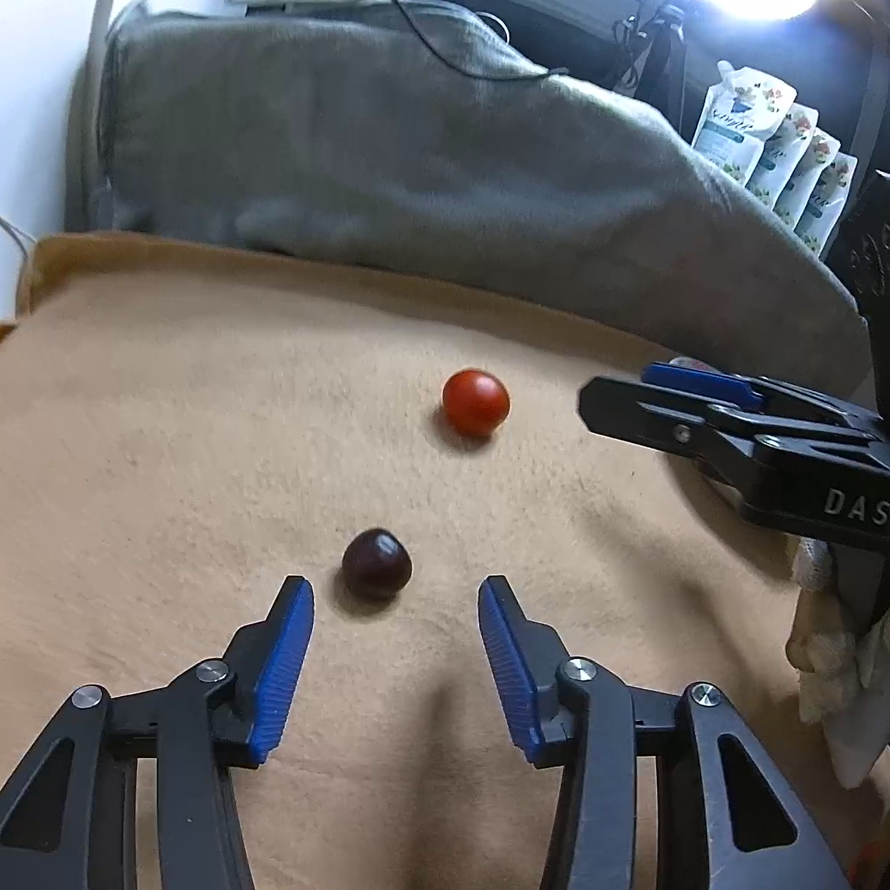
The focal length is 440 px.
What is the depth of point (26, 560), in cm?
11.4
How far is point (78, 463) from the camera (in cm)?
14.7
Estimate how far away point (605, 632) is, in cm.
15.4
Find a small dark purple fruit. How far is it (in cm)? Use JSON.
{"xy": [375, 562], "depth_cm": 14.1}
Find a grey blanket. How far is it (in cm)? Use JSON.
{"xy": [406, 165], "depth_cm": 21.5}
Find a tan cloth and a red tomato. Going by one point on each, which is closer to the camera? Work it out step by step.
Tan cloth: pixel (156, 464), depth ≈ 15.8 cm
Red tomato: pixel (475, 401), depth ≈ 19.8 cm
Comparison: 15.8 < 19.8
Answer: tan cloth
